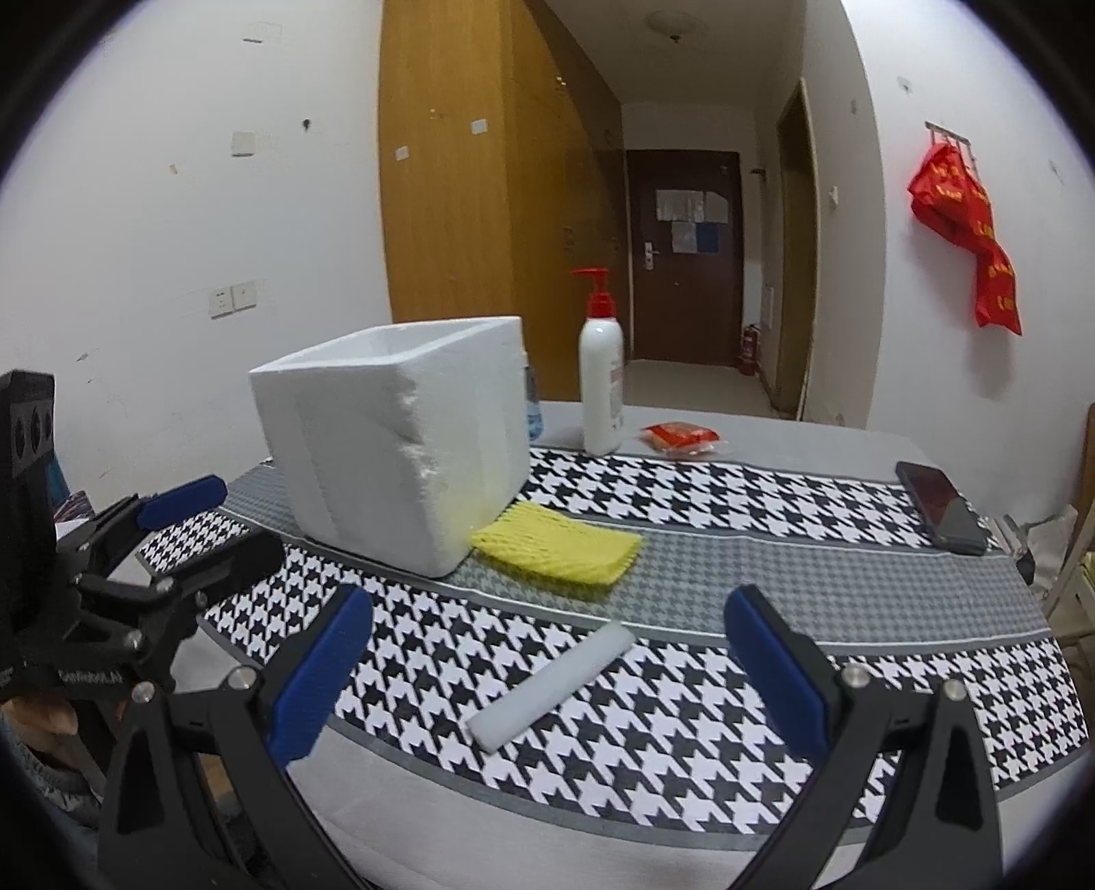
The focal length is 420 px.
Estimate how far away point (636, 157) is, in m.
2.91
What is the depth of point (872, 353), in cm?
99.7
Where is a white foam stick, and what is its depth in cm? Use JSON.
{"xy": [548, 689], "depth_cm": 19.3}
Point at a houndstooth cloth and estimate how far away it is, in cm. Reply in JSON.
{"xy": [719, 493], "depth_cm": 36.4}
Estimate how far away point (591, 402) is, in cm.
42.1
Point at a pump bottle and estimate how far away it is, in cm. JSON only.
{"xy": [601, 374], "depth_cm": 40.5}
